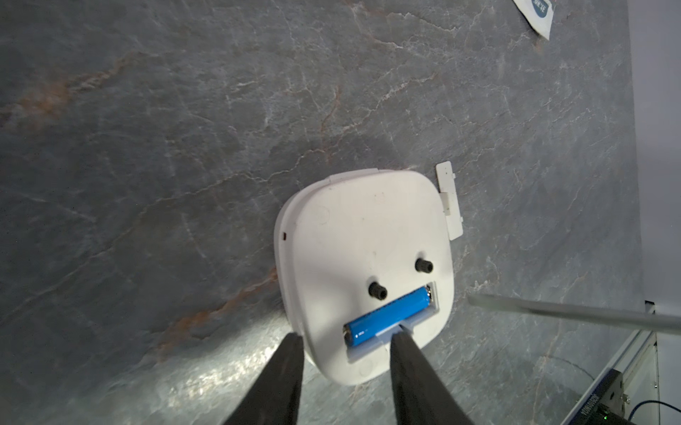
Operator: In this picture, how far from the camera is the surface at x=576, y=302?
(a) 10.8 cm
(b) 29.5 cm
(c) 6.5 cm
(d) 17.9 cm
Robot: b
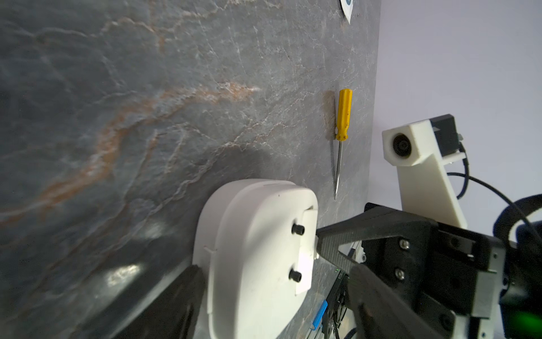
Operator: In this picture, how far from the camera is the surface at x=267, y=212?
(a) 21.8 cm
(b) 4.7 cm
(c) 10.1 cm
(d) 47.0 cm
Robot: c
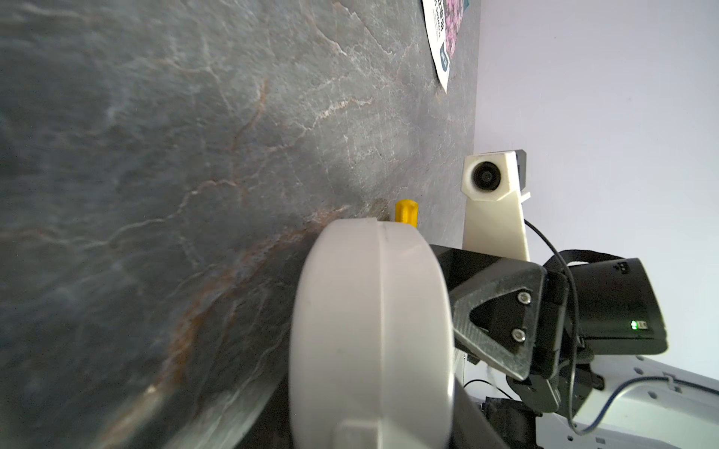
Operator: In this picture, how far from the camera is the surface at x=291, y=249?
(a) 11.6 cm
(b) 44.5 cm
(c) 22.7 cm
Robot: a
